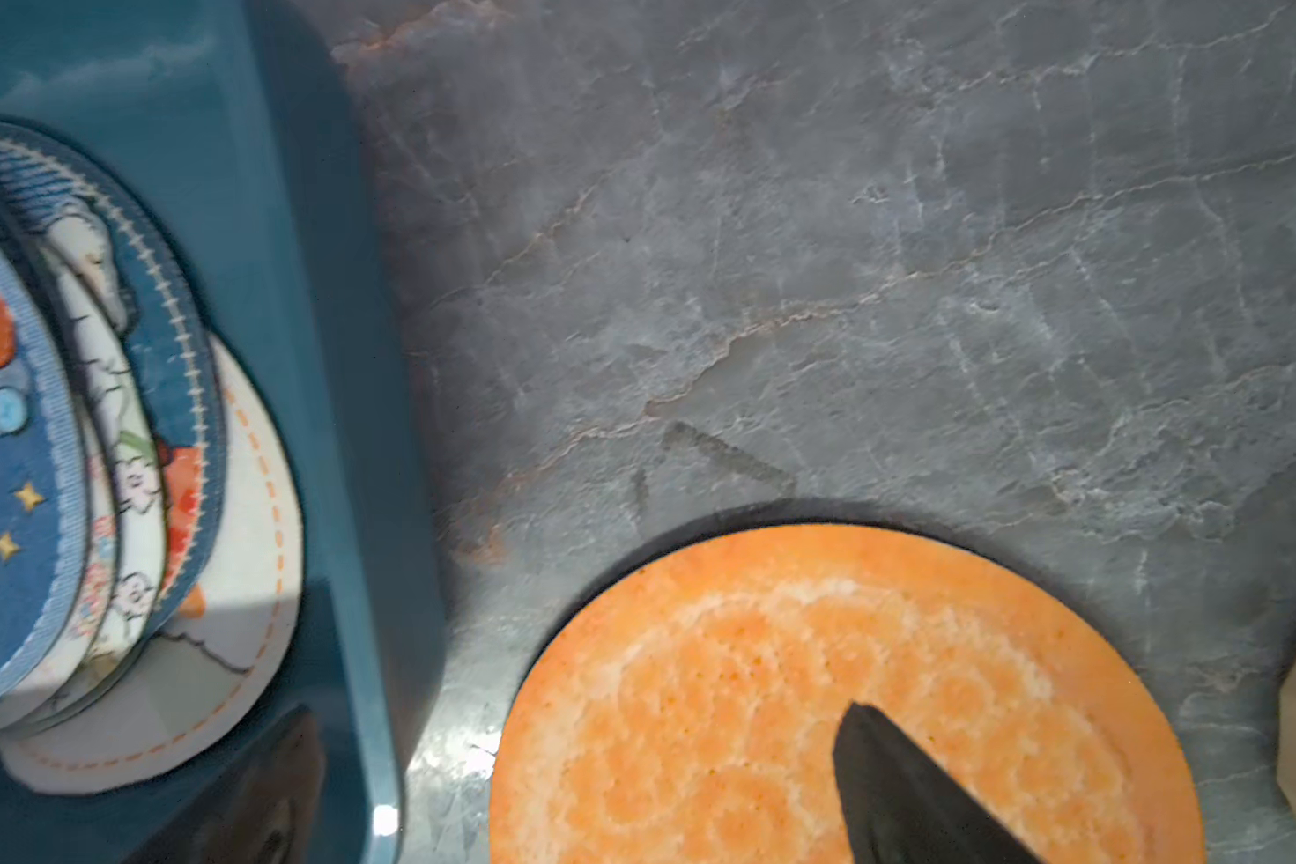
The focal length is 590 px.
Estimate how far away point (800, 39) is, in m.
0.15
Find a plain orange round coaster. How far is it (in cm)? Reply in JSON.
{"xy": [686, 763], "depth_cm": 18.9}
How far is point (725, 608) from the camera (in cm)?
17.8
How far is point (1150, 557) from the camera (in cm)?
16.2
